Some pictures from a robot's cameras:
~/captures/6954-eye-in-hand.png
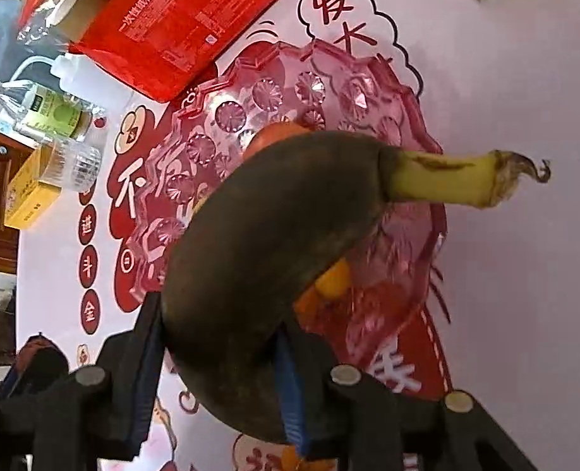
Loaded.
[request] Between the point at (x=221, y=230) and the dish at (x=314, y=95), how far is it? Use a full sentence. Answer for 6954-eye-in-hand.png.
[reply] The point at (x=221, y=230) lies at a distance from the dish at (x=314, y=95) of about 241 mm.
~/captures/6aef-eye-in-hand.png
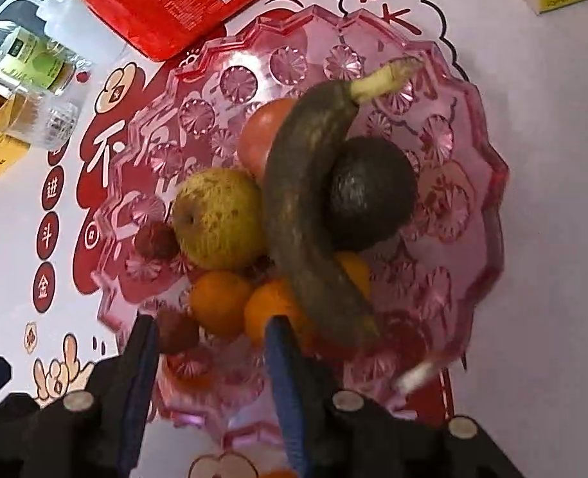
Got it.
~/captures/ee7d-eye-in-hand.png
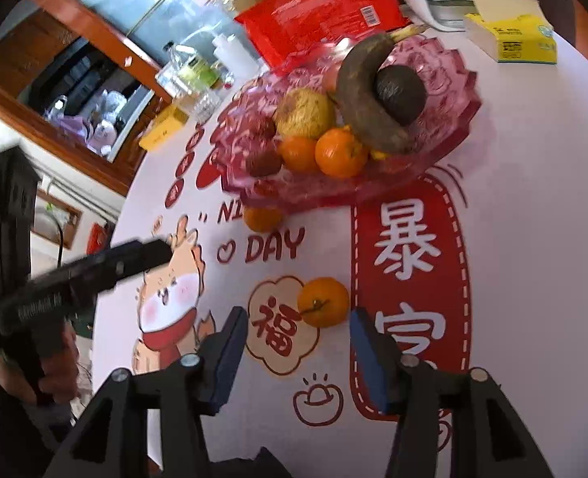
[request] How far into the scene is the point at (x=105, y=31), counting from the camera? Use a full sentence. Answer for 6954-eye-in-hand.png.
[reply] The camera sees the point at (x=105, y=31) at a depth of 334 mm.
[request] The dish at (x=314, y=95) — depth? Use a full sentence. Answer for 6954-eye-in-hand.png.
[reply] Seen from the camera, the dish at (x=314, y=95) lies at a depth of 296 mm.
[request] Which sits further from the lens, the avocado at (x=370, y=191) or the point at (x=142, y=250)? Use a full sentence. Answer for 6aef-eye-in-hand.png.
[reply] Between the avocado at (x=370, y=191) and the point at (x=142, y=250), the one that lies farther from the camera is the point at (x=142, y=250).
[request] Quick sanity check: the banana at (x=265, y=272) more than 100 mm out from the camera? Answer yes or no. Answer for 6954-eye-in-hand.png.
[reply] No.
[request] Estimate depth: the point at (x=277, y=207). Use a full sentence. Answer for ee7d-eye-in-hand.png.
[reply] The point at (x=277, y=207) is at a depth of 177 mm.
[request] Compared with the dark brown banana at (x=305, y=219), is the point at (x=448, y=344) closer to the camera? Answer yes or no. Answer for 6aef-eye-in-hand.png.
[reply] Yes.
